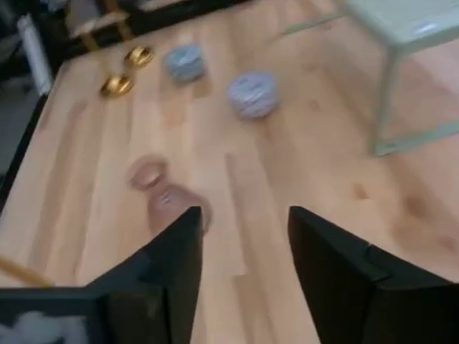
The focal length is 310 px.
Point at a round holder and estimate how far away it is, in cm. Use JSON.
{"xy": [184, 58], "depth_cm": 48.7}
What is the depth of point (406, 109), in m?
0.361
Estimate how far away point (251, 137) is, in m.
0.398
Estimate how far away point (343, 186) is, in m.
0.320
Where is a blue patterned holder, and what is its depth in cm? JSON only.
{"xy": [252, 91], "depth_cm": 38.9}
